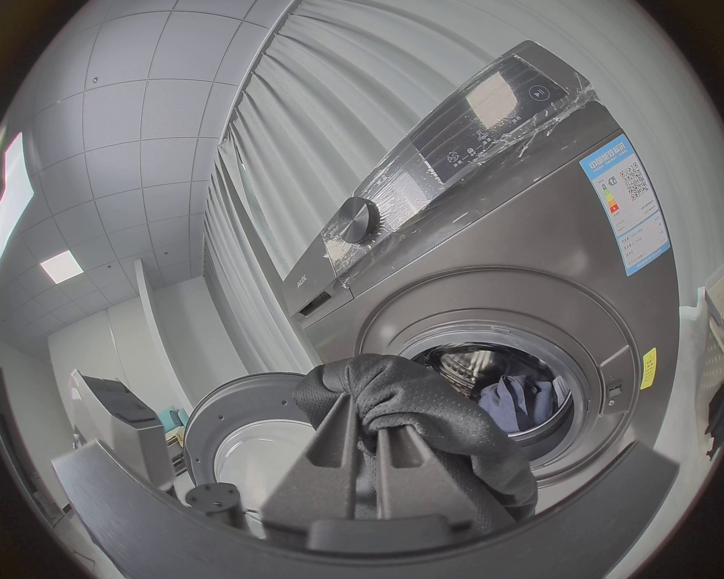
Operator: the depth at pixel 361,215?
Robot: 22.9 cm
Operator: Estimate how far from the lens pixel 515,394 is.
Robot: 33.5 cm
Operator: What's the depth of pixel 224,368 in this frame?
Robot: 311.9 cm
Operator: distance from camera to pixel 527,275?
Robot: 15.5 cm
Operator: Pixel 203,226 — depth?
Robot: 244.3 cm
Operator: In this picture, how far from the camera is pixel 239,307?
Robot: 205.1 cm
